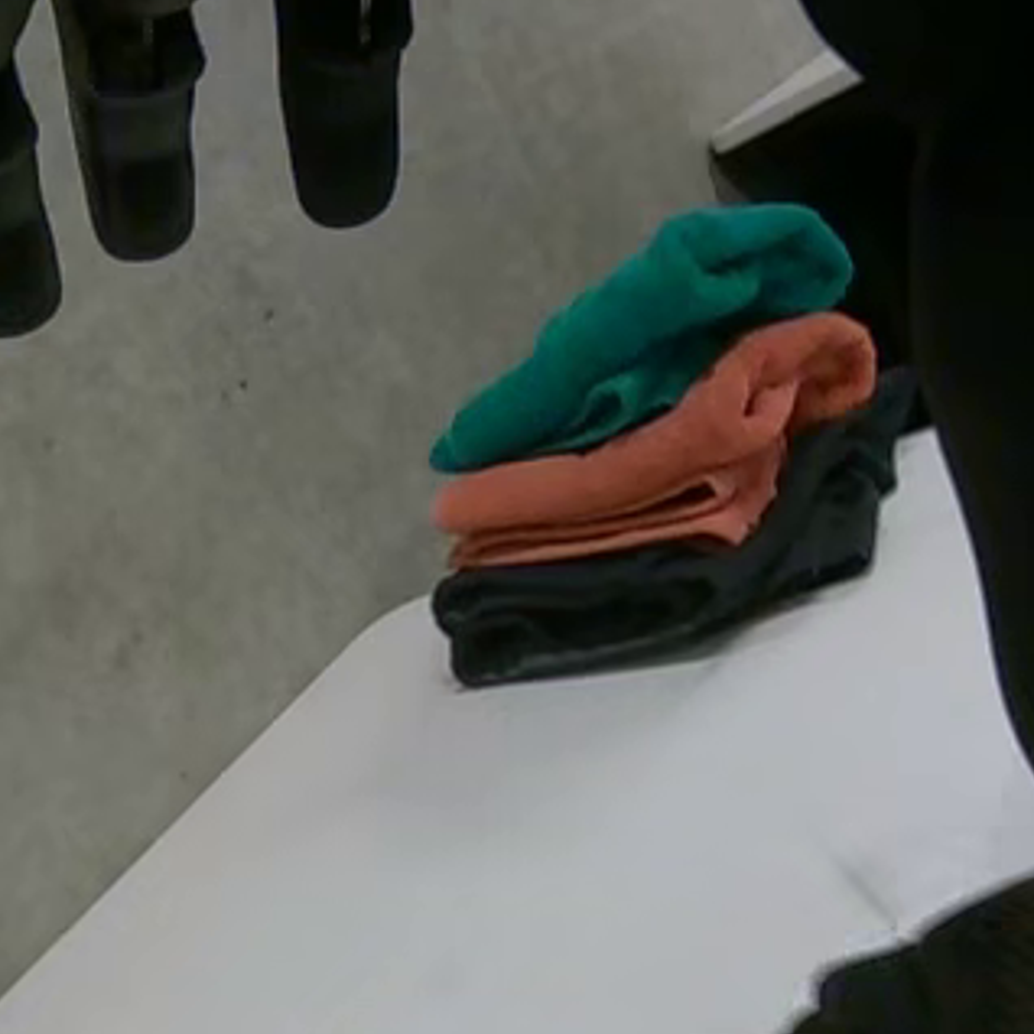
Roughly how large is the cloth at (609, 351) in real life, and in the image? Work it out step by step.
True size: about 24.0 cm
Edge pixels: (433, 465), (819, 218)
Size in pixels = sqrt((819 - 433)^2 + (465 - 218)^2) = 458 px
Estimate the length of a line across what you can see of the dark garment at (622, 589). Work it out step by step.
True size: about 25.9 cm
Edge pixels: (453, 668), (893, 465)
Size in pixels = sqrt((893 - 453)^2 + (668 - 465)^2) = 485 px
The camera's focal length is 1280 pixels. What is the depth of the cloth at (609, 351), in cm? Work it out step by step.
Depth = focal length * true size / size in pixels = 1280 * 24.0 / 458 = 67.1 cm
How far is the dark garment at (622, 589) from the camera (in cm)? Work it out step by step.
Depth = focal length * true size / size in pixels = 1280 * 25.9 / 485 = 68.4 cm
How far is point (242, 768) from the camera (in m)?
0.869
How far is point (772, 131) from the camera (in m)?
1.633
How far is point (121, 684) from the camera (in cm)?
84.0
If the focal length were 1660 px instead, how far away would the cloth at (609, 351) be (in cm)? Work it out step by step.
Depth = focal length * true size / size in pixels = 1660 * 24.0 / 458 = 87.0 cm
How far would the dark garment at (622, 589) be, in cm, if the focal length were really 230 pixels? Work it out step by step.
Depth = focal length * true size / size in pixels = 230 * 25.9 / 485 = 12.3 cm
